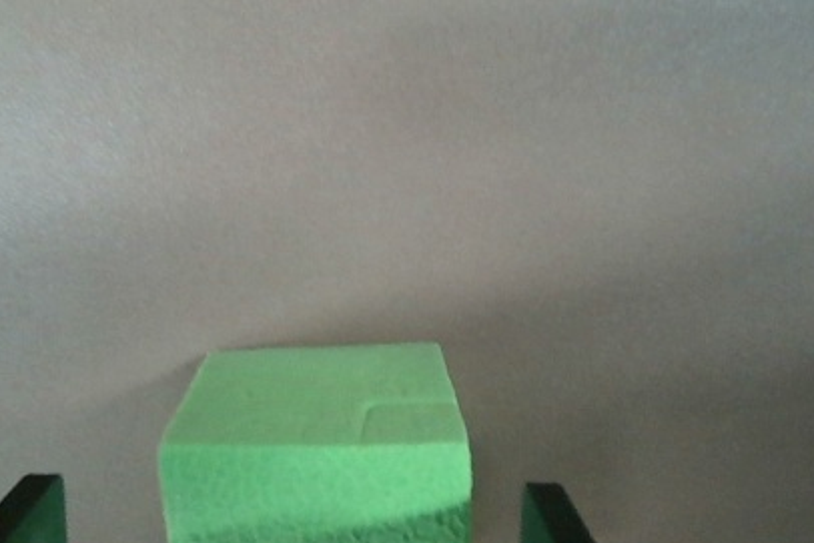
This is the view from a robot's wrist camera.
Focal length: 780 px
The vertical component of the green block seen at (319, 509)'s offset from the gripper axis, in the wrist image, is 1.1cm up.
To be in line with the green block seen at (319, 509), the fingertips should slide 0.6cm right.
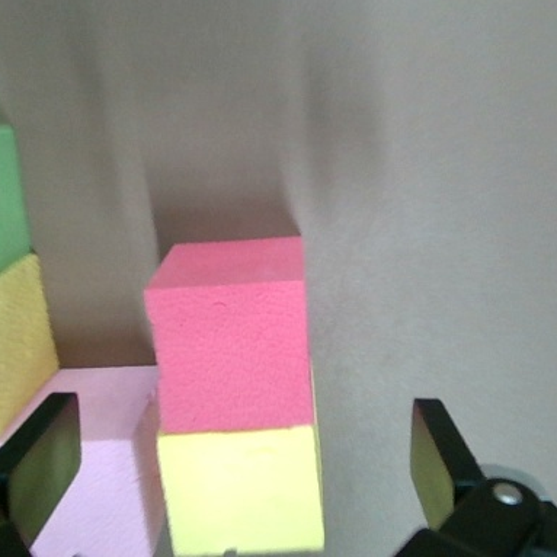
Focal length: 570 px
The vertical component of the pink cube's offset from the gripper axis, in the wrist image, is 2.0cm up.
To be in line with the pink cube, the fingertips should slide 0.7cm left.
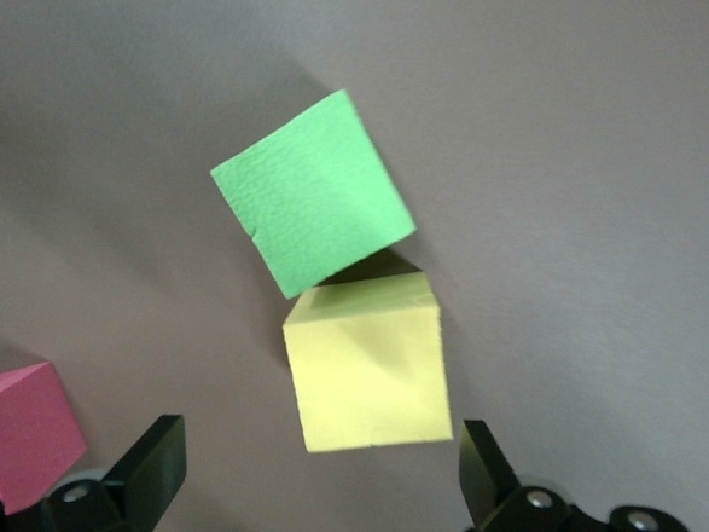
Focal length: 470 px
The vertical component of the yellow cube seen at (368, 360)'s offset from the gripper axis, in the wrist image, is 2.2cm up.
To be in line with the green cube seen at (313, 192), the fingertips should slide 0.5cm left.
